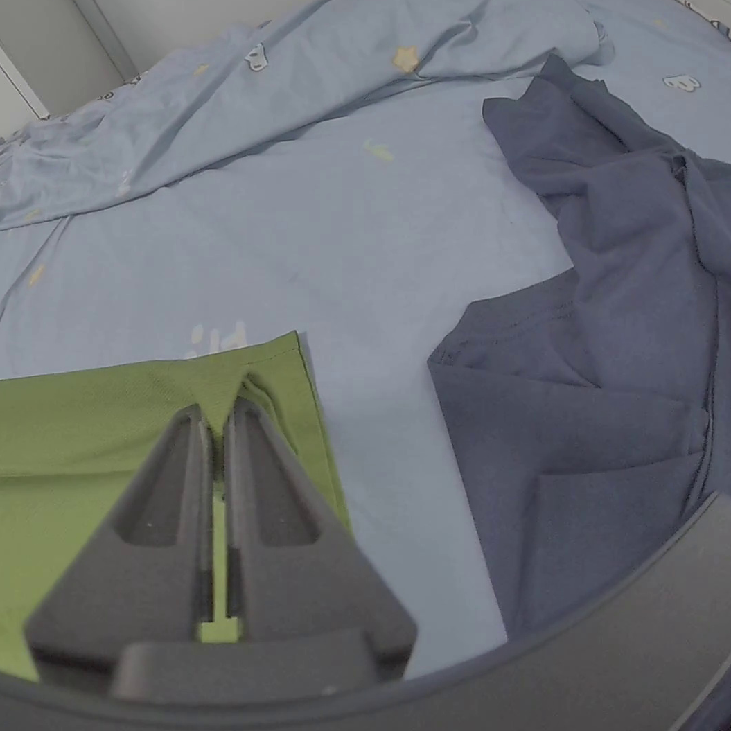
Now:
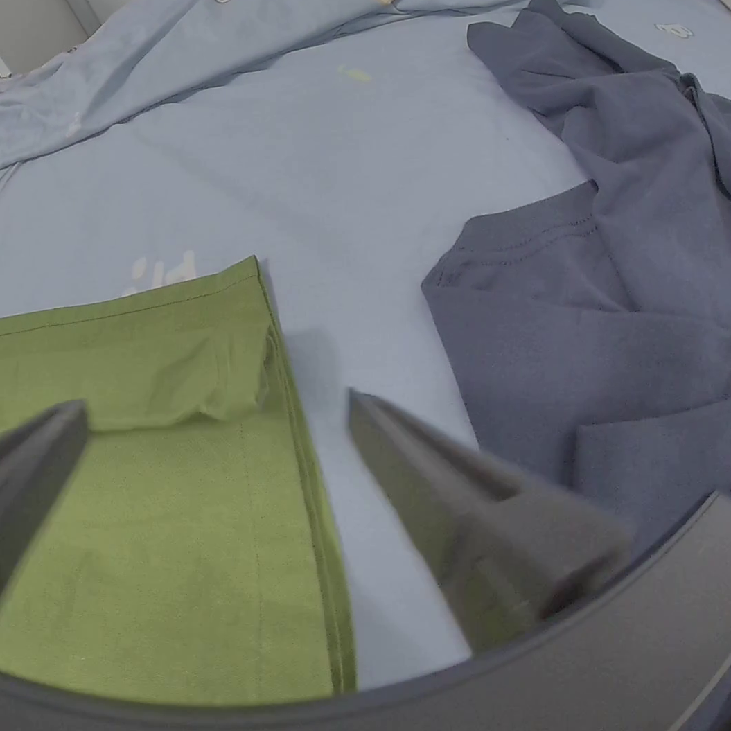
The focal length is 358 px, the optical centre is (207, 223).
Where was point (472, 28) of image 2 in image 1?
[487, 102]
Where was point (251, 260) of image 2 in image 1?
[293, 334]
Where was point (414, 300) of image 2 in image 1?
[421, 373]
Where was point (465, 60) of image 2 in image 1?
[479, 136]
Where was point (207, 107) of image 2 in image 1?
[247, 177]
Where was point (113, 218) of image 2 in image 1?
[169, 285]
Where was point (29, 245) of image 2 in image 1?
[91, 303]
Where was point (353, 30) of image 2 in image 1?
[378, 98]
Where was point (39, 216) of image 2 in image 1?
[98, 275]
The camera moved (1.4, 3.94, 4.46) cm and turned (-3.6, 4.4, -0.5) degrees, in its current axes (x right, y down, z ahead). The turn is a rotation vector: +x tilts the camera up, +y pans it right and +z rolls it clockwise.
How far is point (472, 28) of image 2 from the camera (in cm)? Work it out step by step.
Same point in image 1: (487, 102)
Lens distortion: too large to triangulate
Depth by eye ≈ 24.0 cm
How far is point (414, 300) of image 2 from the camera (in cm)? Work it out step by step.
Same point in image 1: (421, 373)
Lens distortion: too large to triangulate
Depth by eye ≈ 14.5 cm
